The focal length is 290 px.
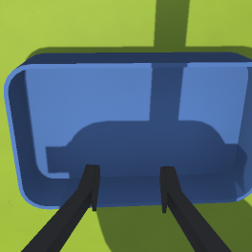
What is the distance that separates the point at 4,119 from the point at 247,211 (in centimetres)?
20.5

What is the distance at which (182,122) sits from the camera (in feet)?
0.681

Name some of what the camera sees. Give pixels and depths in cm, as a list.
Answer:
- tray [138,124]: 20.6 cm

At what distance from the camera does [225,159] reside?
222 mm

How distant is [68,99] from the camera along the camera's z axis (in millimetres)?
196

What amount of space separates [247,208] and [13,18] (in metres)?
0.226

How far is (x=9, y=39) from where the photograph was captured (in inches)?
7.15

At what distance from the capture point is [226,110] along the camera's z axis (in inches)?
8.09

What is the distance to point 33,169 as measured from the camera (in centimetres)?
21.0

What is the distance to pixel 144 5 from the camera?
0.178 meters

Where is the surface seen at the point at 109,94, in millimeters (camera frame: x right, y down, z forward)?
(-11, -21, 196)

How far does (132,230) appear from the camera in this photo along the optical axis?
0.248 m

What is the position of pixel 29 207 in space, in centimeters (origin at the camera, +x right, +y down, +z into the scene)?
(-7.6, 6.4, 23.3)
